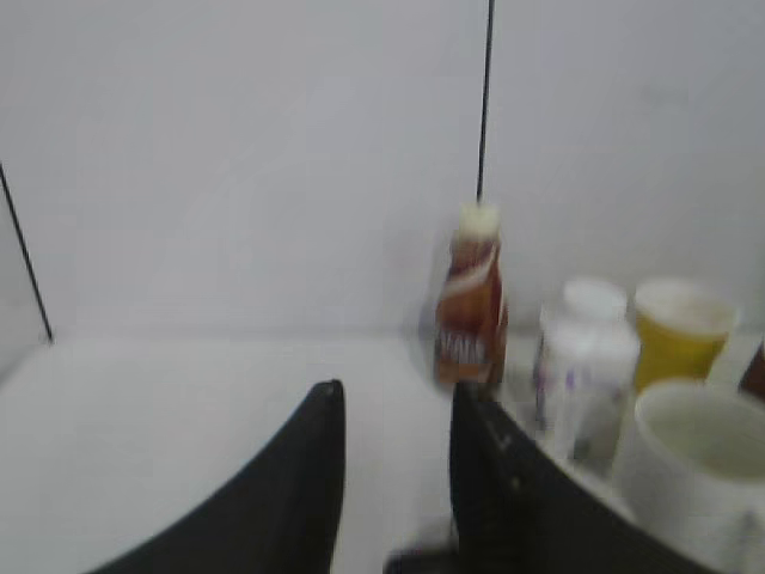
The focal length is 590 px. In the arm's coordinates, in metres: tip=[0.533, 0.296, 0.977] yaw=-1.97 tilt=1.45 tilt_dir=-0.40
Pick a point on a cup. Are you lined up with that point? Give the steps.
Cup: pixel (675, 501)
Where the gripper would land, going straight down: below the picture
Offset right in the picture: about 0.146 m
Offset up in the picture: about 0.119 m
Picture right, in the arm's axes = (cos(yaw), sin(yaw)) = (cos(-1.97), sin(-1.97)) = (-0.389, -0.921)
Picture up, in the arm's axes = (-sin(yaw), cos(yaw)) = (0.921, -0.389)
Move = offset right * picture right + offset up * picture up = 0.146 * (-0.389, -0.921) + 0.119 * (0.921, -0.389) = (0.053, -0.181) m
Target = tip + move = (0.533, 0.296) + (0.053, -0.181) = (0.586, 0.115) m
Length of the move = sqrt(0.053^2 + (-0.181)^2) = 0.189 m
Lined up (within 0.02 m)? 0.189 >= 0.02, so no
